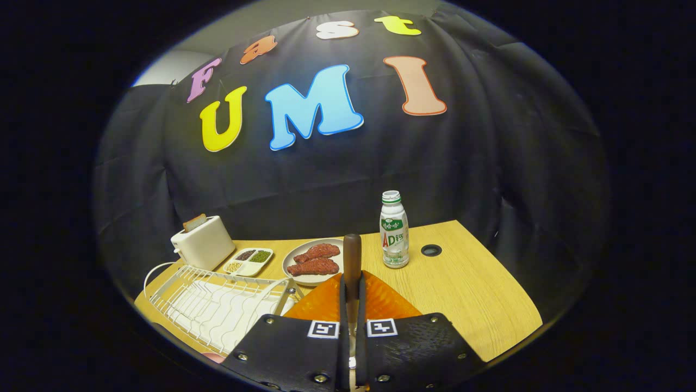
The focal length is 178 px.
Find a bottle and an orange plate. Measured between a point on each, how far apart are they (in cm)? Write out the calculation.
Bottle: pixel (394, 231), depth ≈ 34.7 cm
Orange plate: pixel (380, 300), depth ≈ 9.6 cm
Difference across the image ≈ 6.6 cm
Depth difference = 34.7 - 9.6 = 25.1 cm
Distance = √(difference across the image² + depth difference²) = √(6.6² + 25.1²) = 26.0 cm
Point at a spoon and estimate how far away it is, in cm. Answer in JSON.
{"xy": [351, 260], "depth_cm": 11.7}
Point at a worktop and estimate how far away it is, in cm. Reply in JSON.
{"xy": [478, 293], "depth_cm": 22.8}
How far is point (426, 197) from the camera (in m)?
0.560
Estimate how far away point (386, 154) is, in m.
0.525
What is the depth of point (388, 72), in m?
0.430
